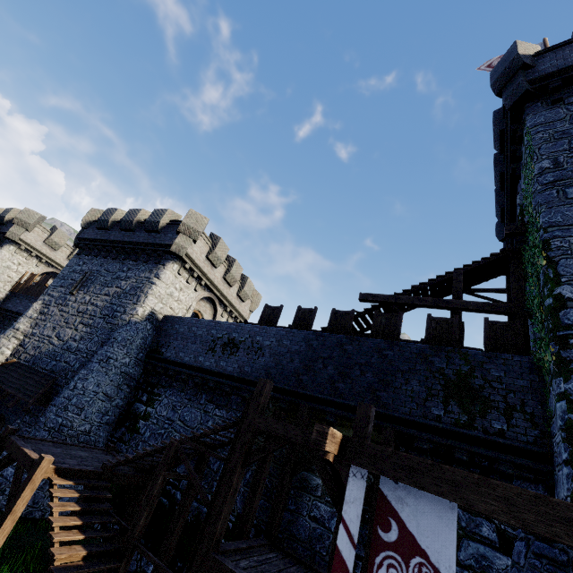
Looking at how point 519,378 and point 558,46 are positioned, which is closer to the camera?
point 519,378

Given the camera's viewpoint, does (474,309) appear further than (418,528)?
Yes

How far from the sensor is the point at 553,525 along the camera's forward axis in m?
3.33

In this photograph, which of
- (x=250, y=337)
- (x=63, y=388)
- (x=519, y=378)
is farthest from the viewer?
(x=63, y=388)

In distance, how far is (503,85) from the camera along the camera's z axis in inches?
482

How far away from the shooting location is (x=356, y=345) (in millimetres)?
11102

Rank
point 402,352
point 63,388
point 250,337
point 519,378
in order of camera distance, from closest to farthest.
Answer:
point 519,378, point 402,352, point 250,337, point 63,388

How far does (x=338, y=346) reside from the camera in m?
11.4

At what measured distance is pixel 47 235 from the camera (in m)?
28.2

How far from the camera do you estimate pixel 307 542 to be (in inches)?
346

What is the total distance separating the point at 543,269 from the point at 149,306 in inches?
693

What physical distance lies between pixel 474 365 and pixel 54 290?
24666 millimetres

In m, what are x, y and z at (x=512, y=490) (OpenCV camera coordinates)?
(2.89, 2.60, 3.66)

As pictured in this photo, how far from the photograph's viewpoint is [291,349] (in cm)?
1230

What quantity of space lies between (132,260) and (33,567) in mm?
14630

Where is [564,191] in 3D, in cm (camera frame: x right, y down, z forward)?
(831, -285, 856)

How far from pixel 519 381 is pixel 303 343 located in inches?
282

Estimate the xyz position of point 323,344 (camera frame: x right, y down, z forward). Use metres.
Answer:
(1.52, 2.37, 11.76)

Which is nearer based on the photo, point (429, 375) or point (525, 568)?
point (525, 568)

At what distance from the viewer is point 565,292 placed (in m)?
7.15

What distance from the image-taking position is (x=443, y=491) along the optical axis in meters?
3.99

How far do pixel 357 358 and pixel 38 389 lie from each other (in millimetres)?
15902

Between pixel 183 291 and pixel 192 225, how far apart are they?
14.5ft
